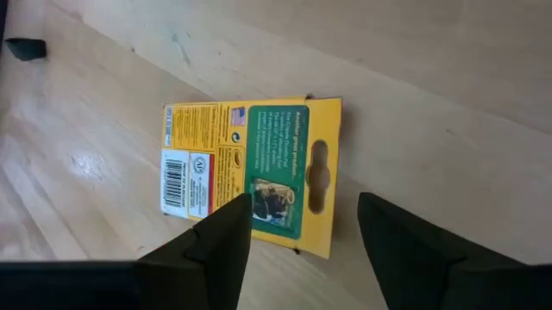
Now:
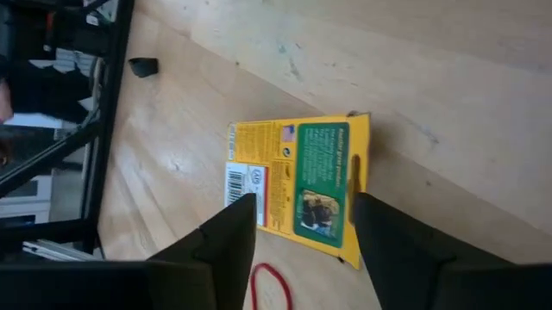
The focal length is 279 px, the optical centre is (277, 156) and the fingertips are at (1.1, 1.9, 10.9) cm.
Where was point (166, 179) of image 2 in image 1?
[61, 175]
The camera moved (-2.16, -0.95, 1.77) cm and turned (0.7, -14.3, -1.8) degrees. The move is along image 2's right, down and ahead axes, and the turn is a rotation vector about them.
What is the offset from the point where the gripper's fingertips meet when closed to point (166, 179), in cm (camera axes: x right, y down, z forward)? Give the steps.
In image 1: (61, 175)
Lens distortion: small, but there's too little parallax to triangulate reliably
Depth by eye: about 31.6 cm
Right of the camera = (x - centre x) * depth / focal length = (166 - 277) * 31.6 / 279 = -12.6 cm
Down from the camera = (y - centre y) * depth / focal length = (179 - 156) * 31.6 / 279 = 2.6 cm
Offset = (right, down, depth) - fingertips = (-12.6, 2.6, 31.6) - (1.1, 1.9, 10.9) = (-13.7, 0.7, 20.7) cm
Between the fingers? no
